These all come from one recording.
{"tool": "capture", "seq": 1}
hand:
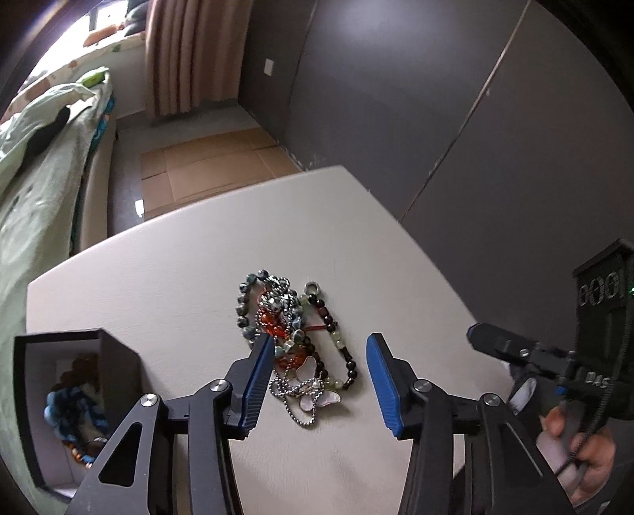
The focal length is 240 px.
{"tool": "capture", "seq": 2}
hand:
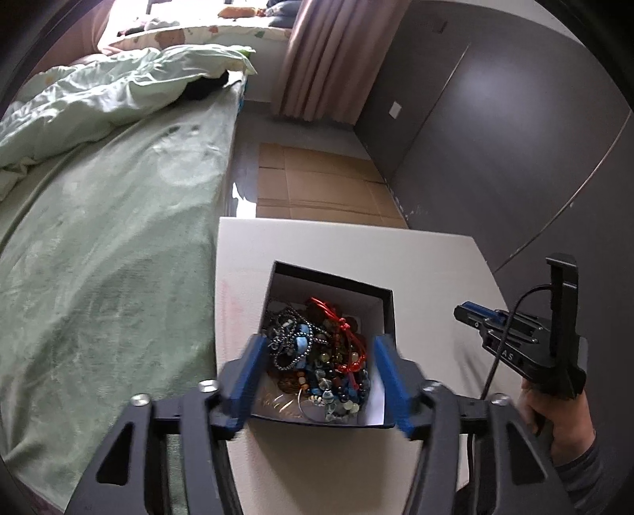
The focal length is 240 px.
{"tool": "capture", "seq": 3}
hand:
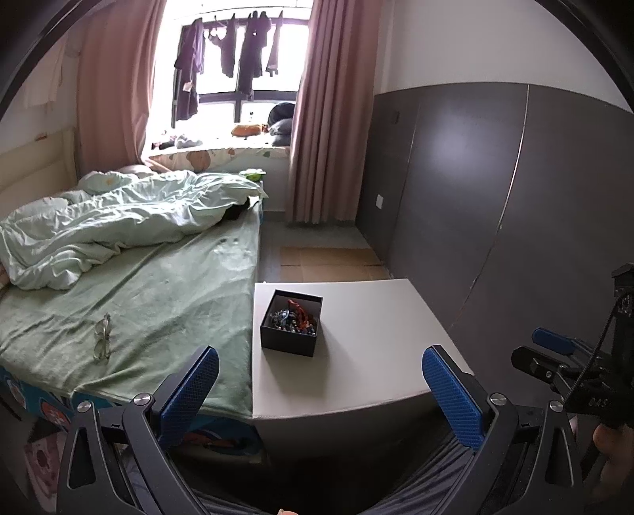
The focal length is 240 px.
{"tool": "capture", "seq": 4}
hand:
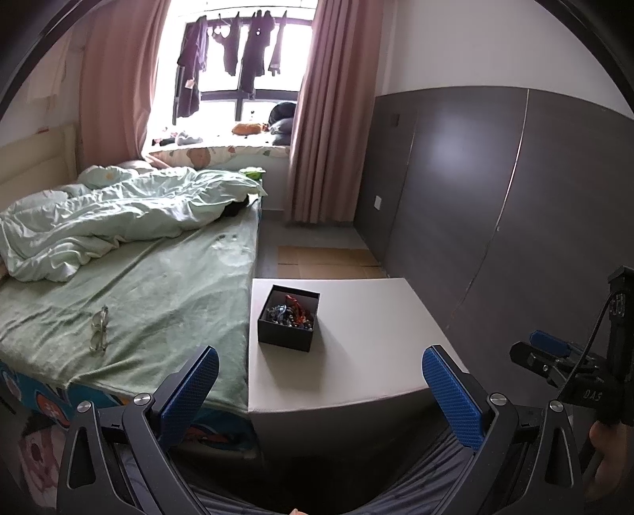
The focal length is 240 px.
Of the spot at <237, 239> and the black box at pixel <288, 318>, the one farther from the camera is the spot at <237, 239>.
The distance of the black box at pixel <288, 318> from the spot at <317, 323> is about 7.3 centimetres.
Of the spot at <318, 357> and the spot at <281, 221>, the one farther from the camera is the spot at <281, 221>.
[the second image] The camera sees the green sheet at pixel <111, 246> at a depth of 19.4 centimetres.
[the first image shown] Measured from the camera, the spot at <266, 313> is 17.3 centimetres away.
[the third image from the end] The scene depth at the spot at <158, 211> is 23.8 centimetres.
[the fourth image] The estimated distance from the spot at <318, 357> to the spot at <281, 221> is 173.8 centimetres.
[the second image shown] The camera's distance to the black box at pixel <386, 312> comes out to 19.5 centimetres.
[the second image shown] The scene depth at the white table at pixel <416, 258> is 31.9 centimetres.
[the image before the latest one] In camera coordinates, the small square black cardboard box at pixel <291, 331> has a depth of 44.7 centimetres.
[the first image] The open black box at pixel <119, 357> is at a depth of 10.5 centimetres.
